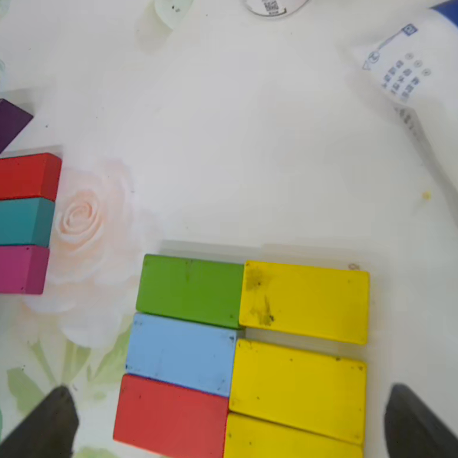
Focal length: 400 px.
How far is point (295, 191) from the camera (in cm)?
22.0
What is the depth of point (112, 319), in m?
0.24
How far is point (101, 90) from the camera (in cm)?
29.4
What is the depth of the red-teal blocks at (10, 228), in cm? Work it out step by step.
Real size ≈ 2.9 cm
Opposite edges: (10, 200), (10, 245)
Size in pixels = 245 − 200 = 45 px
Depth = focal length × real size ÷ size in pixels = 400 × 2.9 ÷ 45 = 25.8 cm
